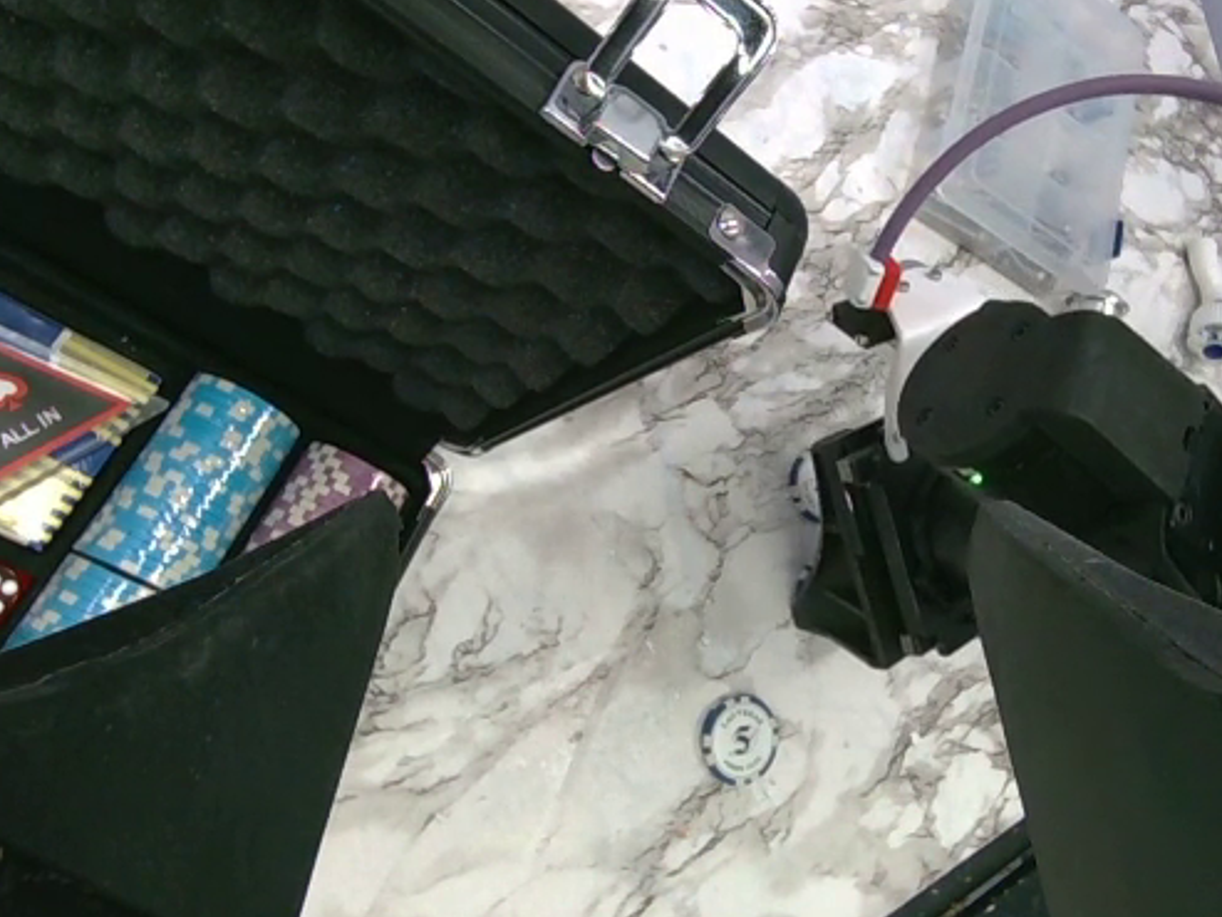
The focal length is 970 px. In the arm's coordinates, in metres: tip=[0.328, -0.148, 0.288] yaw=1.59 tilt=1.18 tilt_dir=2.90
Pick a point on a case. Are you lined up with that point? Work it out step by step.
Case: pixel (261, 130)
Going straight down, the gripper lands at: (339, 590)
Offset right in the image ≈ -0.057 m
Offset up in the image ≈ 0.103 m
Image right, in the arm's axes = (cos(yaw), sin(yaw)) = (cos(1.59), sin(1.59)) = (-0.019, 1.000)
Image up, in the arm's axes = (-sin(yaw), cos(yaw)) = (-1.000, -0.019)
Move = offset right * image right + offset up * image up = -0.057 * (-0.019, 1.000) + 0.103 * (-1.000, -0.019) = (-0.102, -0.059) m
Goal = tip + move = (0.328, -0.148) + (-0.102, -0.059) = (0.226, -0.207) m
Distance to move = sqrt((-0.102)^2 + (-0.059)^2) = 0.118 m
Lined up (within 0.02 m)? 0.118 >= 0.02, so no
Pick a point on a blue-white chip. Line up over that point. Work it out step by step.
Blue-white chip: pixel (742, 737)
Going straight down, the gripper lands at: (339, 590)
Offset right in the image ≈ 0.185 m
Offset up in the image ≈ -0.064 m
Image right, in the arm's axes = (cos(yaw), sin(yaw)) = (cos(1.59), sin(1.59)) = (-0.019, 1.000)
Image up, in the arm's axes = (-sin(yaw), cos(yaw)) = (-1.000, -0.019)
Move = offset right * image right + offset up * image up = 0.185 * (-0.019, 1.000) + (-0.064) * (-1.000, -0.019) = (0.060, 0.186) m
Goal = tip + move = (0.328, -0.148) + (0.060, 0.186) = (0.388, 0.038) m
Distance to move = sqrt(0.060^2 + 0.186^2) = 0.195 m
Lined up to begin with (within 0.02 m)? 0.195 >= 0.02, so no
